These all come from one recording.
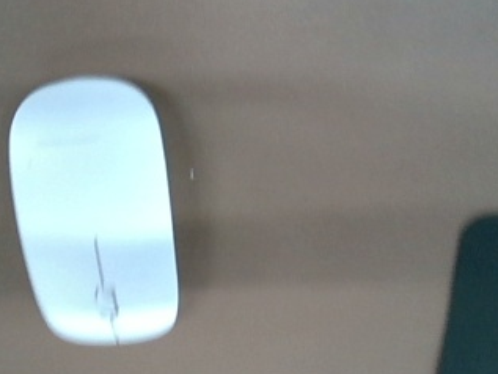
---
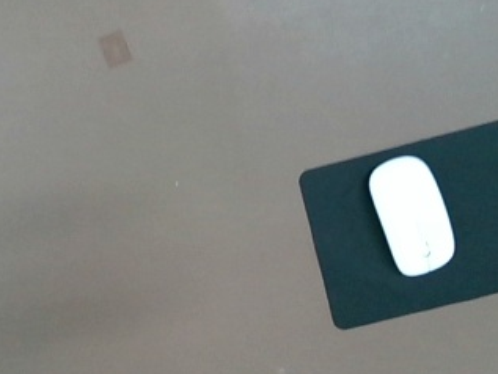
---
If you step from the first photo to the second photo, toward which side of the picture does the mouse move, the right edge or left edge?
right edge
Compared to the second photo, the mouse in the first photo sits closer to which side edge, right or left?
left
